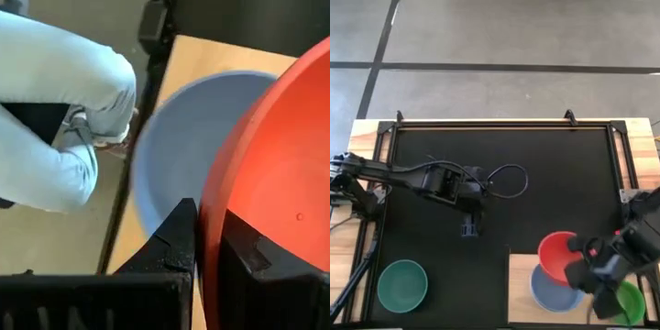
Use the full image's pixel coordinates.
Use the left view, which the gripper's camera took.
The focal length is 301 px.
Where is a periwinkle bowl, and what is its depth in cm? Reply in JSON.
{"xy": [169, 150], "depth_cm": 23.0}
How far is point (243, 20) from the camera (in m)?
0.348
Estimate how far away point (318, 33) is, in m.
0.329
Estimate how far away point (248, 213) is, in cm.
13.3
